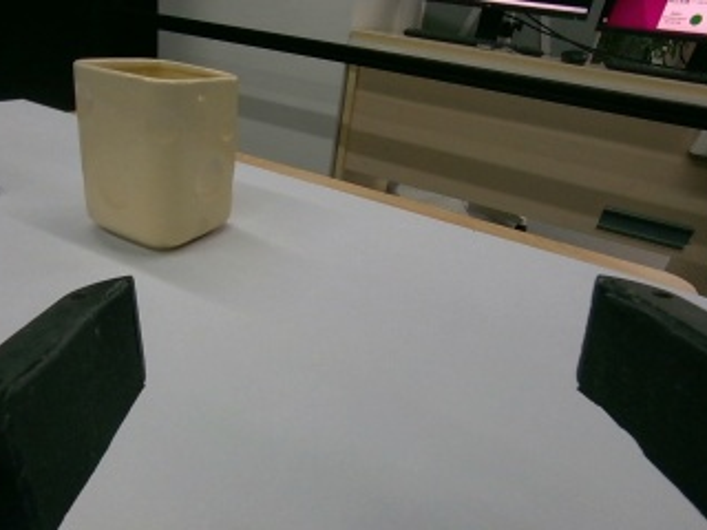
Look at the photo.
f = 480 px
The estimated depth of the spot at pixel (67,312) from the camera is 7.2 centimeters.
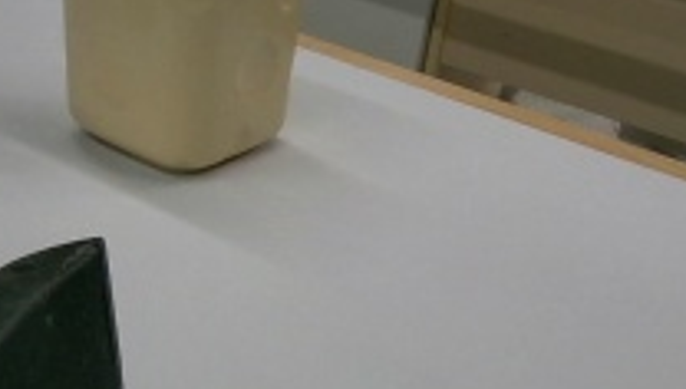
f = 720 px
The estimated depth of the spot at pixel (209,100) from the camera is 30.4 centimeters.
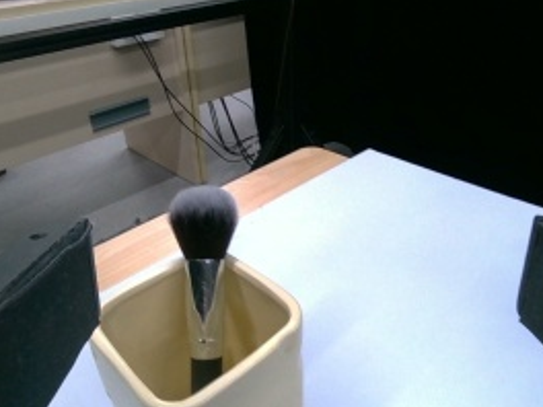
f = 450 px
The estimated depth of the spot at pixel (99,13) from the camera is 123.1 centimeters.
